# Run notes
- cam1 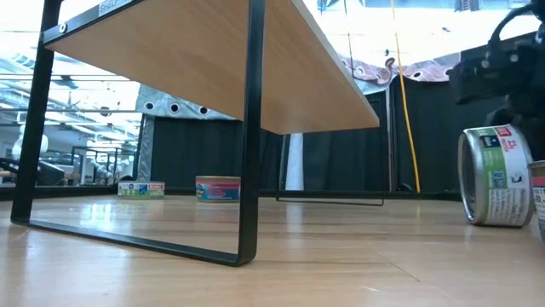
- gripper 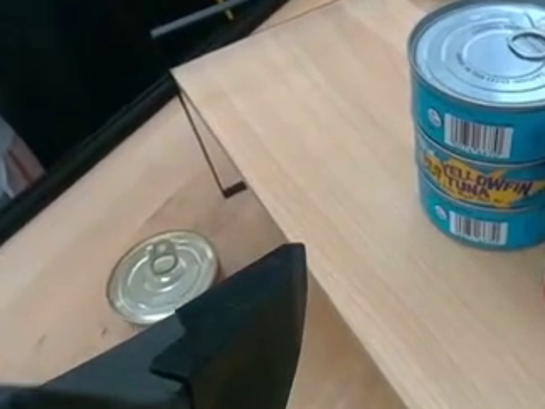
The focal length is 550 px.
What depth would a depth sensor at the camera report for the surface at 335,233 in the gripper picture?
303 mm

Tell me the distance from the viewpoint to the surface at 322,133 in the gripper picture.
360 mm

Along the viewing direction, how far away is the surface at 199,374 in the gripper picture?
65 mm

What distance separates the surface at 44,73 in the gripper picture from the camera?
1577 mm

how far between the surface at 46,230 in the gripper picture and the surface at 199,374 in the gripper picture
558 mm

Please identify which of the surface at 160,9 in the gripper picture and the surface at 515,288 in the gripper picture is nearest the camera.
The surface at 515,288 in the gripper picture

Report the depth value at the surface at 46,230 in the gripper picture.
583 mm

